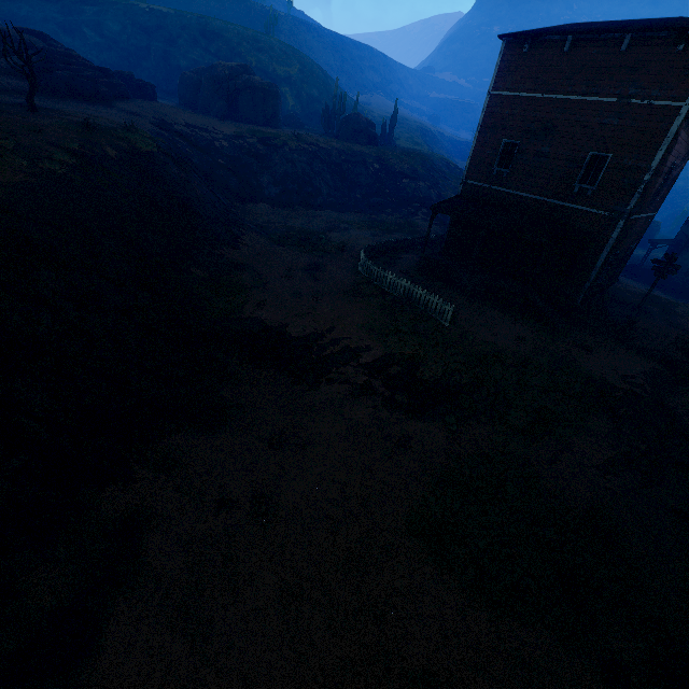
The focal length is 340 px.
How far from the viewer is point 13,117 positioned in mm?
14453

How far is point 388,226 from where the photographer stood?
31000 millimetres

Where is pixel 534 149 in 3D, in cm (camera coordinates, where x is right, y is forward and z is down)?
(901, 1633, -926)

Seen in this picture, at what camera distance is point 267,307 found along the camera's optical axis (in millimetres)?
15180

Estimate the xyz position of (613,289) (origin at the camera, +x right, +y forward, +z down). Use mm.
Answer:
(18225, 23375, -3762)

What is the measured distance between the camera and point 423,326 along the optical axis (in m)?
14.7

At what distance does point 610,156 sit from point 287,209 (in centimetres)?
2238

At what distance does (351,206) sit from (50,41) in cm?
2715

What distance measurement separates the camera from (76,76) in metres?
24.6

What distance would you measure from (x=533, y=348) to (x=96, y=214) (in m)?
17.8

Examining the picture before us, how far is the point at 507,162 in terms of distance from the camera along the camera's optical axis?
21266 millimetres

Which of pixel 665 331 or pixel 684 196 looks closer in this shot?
pixel 665 331

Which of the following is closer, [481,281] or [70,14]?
[481,281]

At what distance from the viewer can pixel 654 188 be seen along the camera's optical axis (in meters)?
15.7

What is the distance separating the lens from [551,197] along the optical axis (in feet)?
53.6

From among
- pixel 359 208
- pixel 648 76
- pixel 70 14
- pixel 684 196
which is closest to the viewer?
pixel 648 76

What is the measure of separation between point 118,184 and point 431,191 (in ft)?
98.9

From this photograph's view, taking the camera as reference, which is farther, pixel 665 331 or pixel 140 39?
pixel 140 39

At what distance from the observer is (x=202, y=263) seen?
15805mm

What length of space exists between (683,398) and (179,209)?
23557 millimetres

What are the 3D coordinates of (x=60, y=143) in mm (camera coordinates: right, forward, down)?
(-11444, 13898, -8100)

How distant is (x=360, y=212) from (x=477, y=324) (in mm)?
21052

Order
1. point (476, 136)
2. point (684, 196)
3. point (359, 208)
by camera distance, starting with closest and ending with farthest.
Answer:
point (476, 136) → point (359, 208) → point (684, 196)
